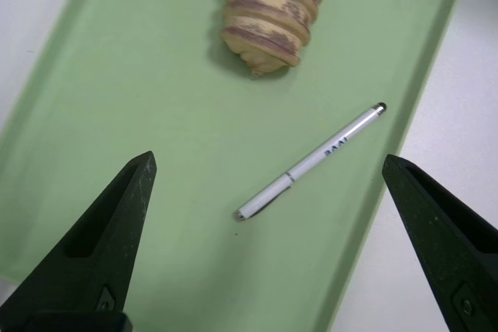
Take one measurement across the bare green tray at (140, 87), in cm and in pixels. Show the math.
Real size ≈ 27.1 cm
Edge pixels: (35, 67), (379, 199)
Size in the image = sqrt((379 - 35)^2 + (199 - 67)^2) = 368 px
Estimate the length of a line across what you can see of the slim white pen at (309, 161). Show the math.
Real size ≈ 14.0 cm
Edge pixels: (238, 218), (384, 103)
Size in the image = sqrt((384 - 238)^2 + (218 - 103)^2) = 186 px
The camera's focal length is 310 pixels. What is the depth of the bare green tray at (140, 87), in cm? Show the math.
Depth = focal length * real size / size in the image = 310 * 27.1 / 368 = 22.8 cm
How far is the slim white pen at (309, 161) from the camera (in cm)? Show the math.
Depth = focal length * real size / size in the image = 310 * 14.0 / 186 = 23.3 cm
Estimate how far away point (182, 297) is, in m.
0.223
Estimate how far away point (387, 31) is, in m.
0.240
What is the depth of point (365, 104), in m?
0.236
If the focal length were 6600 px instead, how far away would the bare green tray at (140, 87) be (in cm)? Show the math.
Depth = focal length * real size / size in the image = 6600 * 27.1 / 368 = 486.0 cm
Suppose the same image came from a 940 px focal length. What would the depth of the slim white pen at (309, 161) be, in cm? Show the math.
Depth = focal length * real size / size in the image = 940 * 14.0 / 186 = 70.8 cm
